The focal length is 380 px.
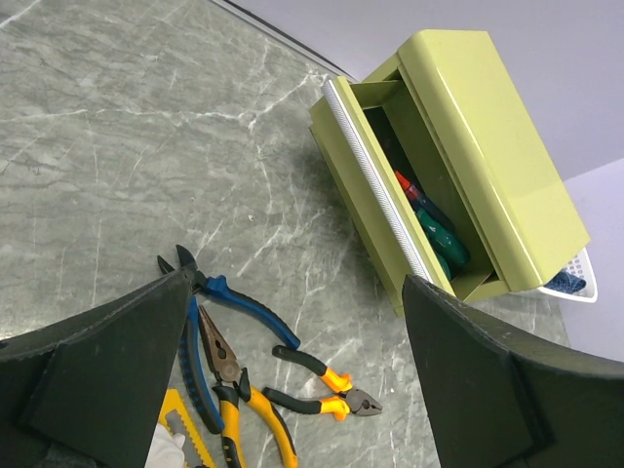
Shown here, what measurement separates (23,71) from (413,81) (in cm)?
34.9

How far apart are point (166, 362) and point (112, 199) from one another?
23.6 centimetres

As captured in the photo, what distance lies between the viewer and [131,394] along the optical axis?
0.102 metres

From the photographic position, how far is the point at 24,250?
0.879 ft

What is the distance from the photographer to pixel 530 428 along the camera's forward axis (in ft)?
0.210

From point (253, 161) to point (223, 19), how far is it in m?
0.197

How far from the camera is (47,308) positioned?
0.265m

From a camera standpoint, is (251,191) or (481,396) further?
(251,191)

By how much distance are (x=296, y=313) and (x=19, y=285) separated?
23.4 cm

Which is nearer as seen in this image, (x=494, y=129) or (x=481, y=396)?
(x=481, y=396)

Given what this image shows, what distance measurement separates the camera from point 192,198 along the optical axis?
364 mm

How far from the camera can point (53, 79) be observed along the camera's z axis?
319 mm

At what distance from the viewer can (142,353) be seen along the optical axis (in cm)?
10.9

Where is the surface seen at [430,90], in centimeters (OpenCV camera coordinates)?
(11.9, -14.6, 37.8)

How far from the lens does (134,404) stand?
0.104m

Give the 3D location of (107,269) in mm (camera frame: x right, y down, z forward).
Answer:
(-159, 26, 297)

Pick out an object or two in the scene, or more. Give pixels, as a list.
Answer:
- open olive drawer [356, 214]
